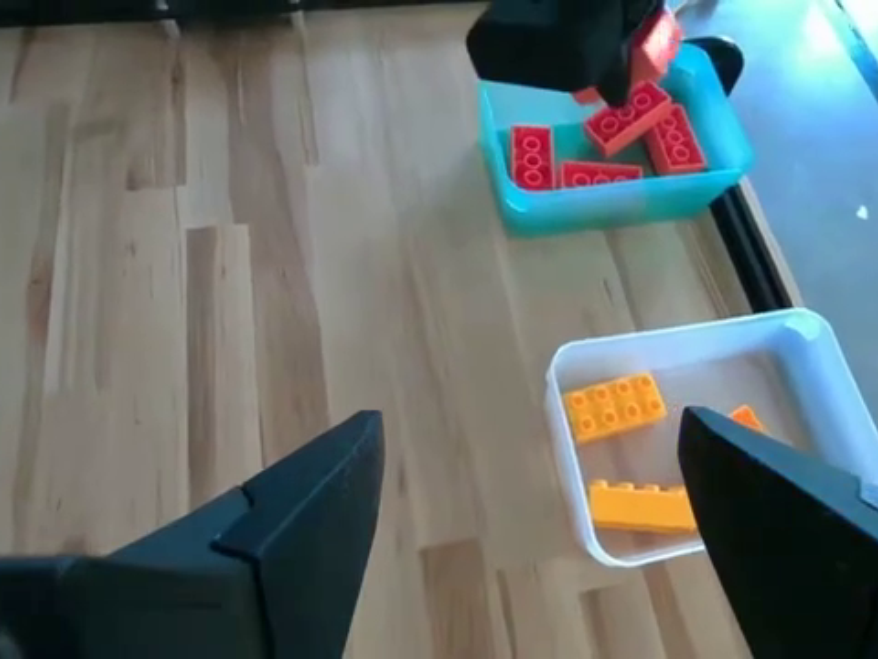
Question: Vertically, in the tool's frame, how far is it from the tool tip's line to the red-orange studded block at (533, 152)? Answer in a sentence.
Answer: In the eye-in-hand camera, the up/down gap between the gripper's aim and the red-orange studded block at (533, 152) is 0.9 inches up.

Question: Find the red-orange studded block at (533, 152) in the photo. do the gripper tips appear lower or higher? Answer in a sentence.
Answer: In the photo, the gripper tips appear lower than the red-orange studded block at (533, 152).

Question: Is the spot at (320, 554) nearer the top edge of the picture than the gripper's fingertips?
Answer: No.

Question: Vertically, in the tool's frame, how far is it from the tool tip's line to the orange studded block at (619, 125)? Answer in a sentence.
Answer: In the eye-in-hand camera, the up/down gap between the gripper's aim and the orange studded block at (619, 125) is 1.7 inches up.

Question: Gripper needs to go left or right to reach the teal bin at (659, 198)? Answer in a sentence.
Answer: To grasp the teal bin at (659, 198), the jaws have to slide right.

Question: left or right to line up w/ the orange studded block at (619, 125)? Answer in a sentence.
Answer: In this image, the orange studded block at (619, 125) sits on the gripper's right.

